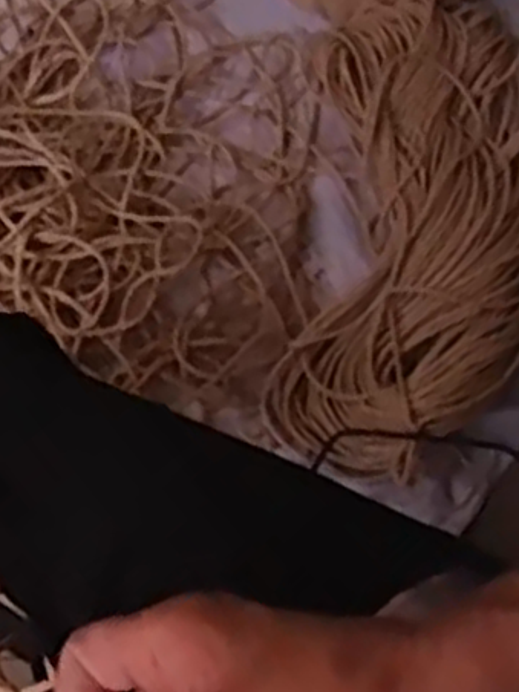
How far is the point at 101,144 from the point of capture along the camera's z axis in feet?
3.229

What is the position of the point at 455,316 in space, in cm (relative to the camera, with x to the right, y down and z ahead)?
(16.7, -2.7, 85.9)

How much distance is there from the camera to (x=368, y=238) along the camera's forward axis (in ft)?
3.189

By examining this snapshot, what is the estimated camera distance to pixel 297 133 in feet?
3.297

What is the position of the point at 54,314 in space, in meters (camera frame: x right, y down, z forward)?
(-0.172, -0.029, 0.862)

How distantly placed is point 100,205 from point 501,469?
1.375 ft

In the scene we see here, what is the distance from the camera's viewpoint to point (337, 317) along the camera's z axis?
92.3 cm

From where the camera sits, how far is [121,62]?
1.025 metres

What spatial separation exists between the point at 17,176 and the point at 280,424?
343 millimetres

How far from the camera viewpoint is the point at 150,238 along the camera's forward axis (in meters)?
0.915

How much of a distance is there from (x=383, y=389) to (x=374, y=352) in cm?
4.1

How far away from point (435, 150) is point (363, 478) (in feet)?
1.046

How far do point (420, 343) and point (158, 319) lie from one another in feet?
0.771

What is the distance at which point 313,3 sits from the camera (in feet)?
3.427

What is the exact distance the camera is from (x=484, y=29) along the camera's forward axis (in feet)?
3.285

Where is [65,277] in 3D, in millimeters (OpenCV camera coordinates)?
(-174, -63, 913)

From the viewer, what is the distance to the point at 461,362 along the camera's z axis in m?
0.832
